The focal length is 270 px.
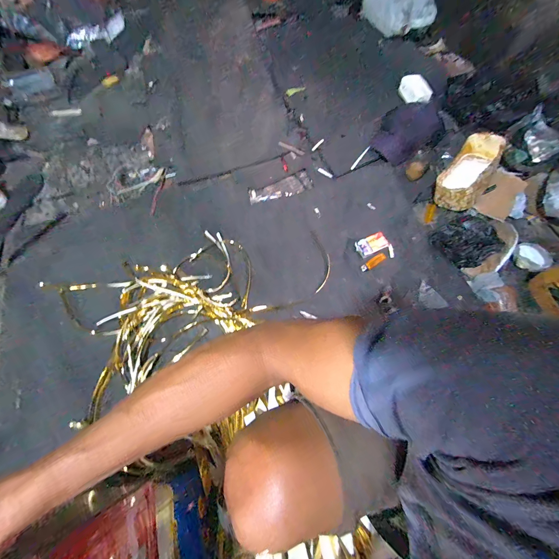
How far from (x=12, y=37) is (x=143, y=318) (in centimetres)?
133.8

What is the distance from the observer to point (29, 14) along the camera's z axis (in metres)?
1.09

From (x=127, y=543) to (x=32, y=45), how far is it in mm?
1728

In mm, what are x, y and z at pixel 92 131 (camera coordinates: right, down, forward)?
(-713, -564, 1031)

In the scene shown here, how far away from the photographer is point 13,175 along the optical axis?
955 millimetres

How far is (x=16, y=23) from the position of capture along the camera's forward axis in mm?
1076

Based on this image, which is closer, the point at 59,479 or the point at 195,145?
the point at 59,479

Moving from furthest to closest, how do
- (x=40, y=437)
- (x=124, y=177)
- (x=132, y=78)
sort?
1. (x=132, y=78)
2. (x=124, y=177)
3. (x=40, y=437)

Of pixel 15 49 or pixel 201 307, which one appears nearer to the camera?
pixel 201 307

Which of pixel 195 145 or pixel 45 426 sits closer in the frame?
pixel 45 426

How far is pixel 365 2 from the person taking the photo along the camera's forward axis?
101.9 centimetres

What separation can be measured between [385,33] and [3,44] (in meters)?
1.50

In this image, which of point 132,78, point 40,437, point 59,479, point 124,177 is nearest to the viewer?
point 59,479

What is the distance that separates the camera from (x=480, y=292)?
2.295 ft

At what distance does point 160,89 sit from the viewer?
1.04m

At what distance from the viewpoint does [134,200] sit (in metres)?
0.92

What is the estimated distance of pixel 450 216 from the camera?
31.15 inches

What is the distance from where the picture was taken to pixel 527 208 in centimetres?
76.4

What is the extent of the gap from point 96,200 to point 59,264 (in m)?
0.24

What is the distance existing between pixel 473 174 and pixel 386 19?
70.4cm

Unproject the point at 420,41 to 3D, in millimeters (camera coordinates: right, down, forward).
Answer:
(489, -826, 936)

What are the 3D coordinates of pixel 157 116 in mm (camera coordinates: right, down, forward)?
(-454, -604, 1002)

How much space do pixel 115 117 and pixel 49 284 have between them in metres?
0.70
